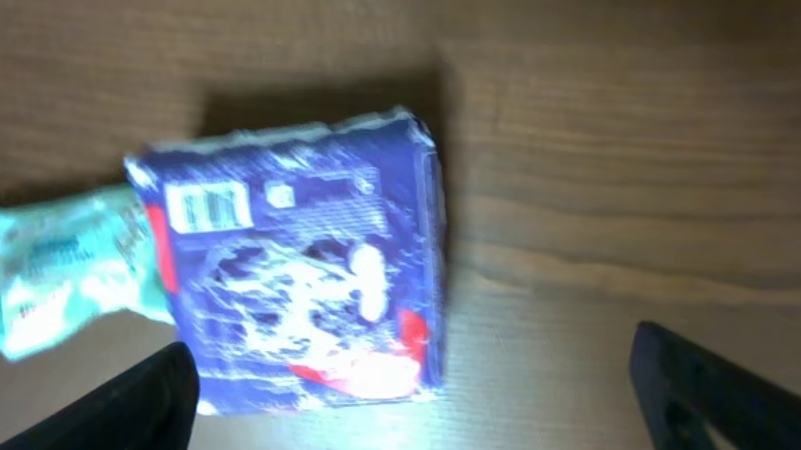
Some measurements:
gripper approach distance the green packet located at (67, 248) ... 12 cm
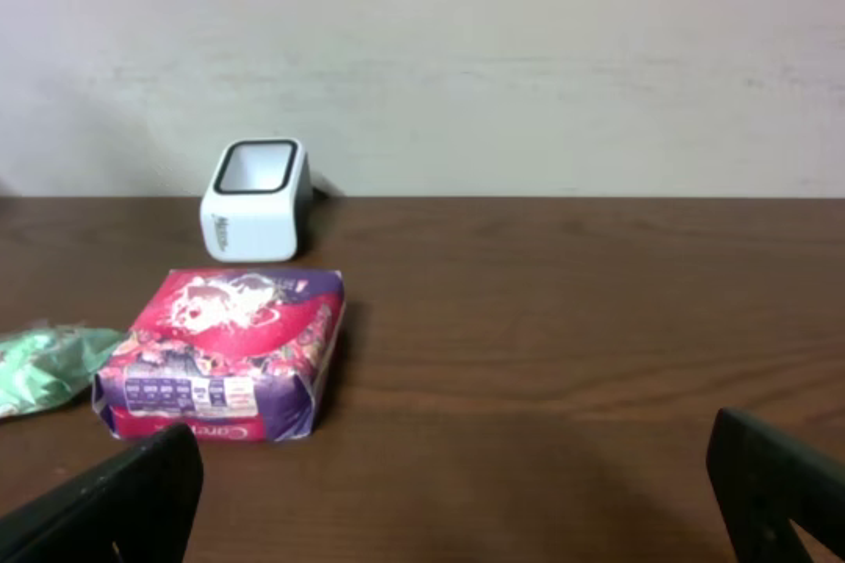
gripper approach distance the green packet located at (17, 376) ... 18 cm
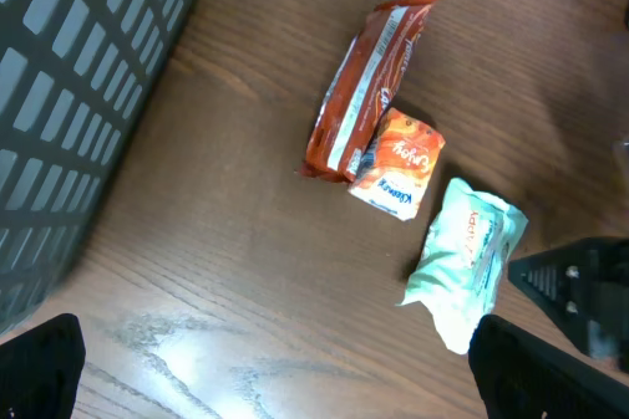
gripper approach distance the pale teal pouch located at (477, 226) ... 20 cm
